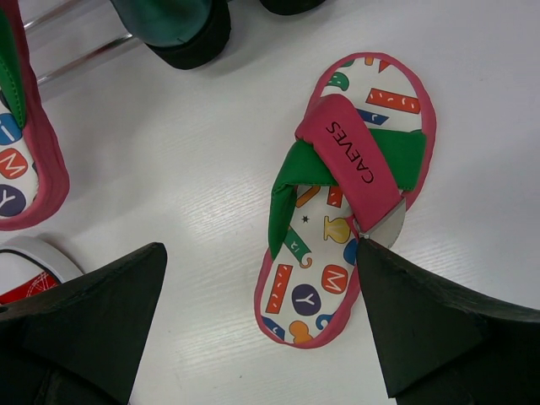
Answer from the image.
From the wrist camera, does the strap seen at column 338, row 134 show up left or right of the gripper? right
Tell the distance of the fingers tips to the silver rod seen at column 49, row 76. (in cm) 34.8 centimeters
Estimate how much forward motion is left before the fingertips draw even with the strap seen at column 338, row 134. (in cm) 9.4 centimeters
